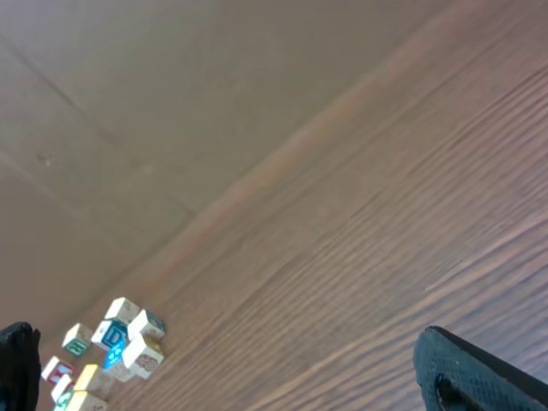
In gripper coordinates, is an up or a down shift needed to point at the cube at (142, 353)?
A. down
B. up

A

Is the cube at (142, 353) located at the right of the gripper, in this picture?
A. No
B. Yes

A

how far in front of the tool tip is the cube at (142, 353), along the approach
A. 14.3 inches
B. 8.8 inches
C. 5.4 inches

B

